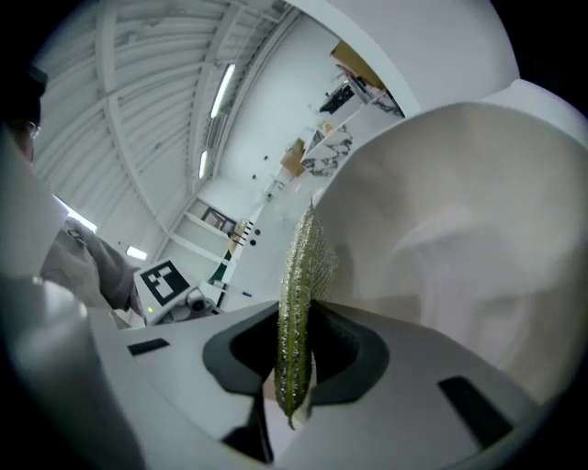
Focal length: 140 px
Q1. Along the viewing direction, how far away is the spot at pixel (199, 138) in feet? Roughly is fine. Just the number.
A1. 9

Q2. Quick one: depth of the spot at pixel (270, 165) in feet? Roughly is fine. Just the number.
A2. 15

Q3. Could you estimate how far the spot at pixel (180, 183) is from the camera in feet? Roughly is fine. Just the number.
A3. 11

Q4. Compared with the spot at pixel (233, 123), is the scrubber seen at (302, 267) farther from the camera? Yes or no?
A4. no

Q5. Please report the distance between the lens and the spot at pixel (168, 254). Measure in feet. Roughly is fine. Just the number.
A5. 12

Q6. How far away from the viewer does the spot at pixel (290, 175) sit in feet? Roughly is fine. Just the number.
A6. 14

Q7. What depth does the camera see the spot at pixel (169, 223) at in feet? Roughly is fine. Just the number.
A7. 12

